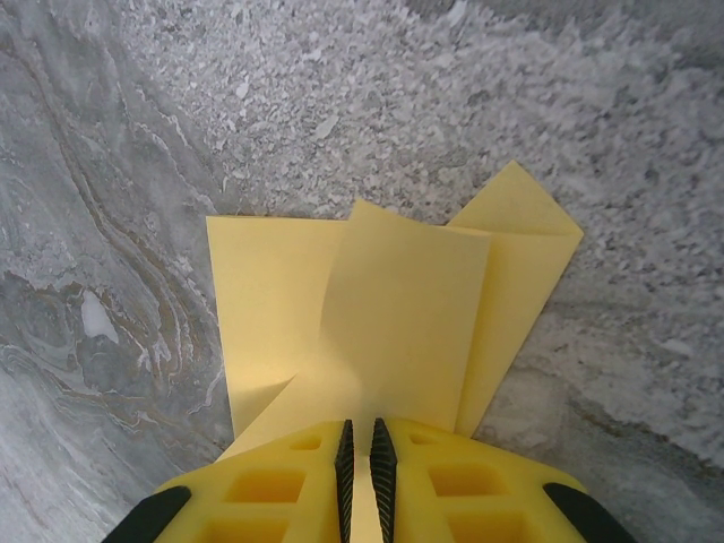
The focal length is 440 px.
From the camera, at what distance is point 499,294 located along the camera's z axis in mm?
73

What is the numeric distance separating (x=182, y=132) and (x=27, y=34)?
7.3 cm

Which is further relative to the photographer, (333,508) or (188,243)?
(188,243)

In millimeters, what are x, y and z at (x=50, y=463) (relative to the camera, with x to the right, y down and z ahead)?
(-148, 90, 207)

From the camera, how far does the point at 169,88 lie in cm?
10.4

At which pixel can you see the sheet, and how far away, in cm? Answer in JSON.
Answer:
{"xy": [407, 317], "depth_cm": 8.4}

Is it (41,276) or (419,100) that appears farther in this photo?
(41,276)

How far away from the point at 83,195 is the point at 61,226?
0.02 meters

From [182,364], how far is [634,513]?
0.11 m

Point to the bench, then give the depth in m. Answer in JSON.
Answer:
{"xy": [114, 170], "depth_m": 0.124}

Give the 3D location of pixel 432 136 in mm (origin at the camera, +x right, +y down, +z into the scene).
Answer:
(11, -22, 73)

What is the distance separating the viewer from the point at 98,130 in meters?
0.12

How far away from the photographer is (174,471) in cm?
14.5

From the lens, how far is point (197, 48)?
9.6 cm

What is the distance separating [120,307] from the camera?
0.14 meters

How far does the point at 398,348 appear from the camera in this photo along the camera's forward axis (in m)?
0.09

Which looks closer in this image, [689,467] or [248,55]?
[689,467]

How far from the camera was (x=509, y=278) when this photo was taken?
0.236 ft
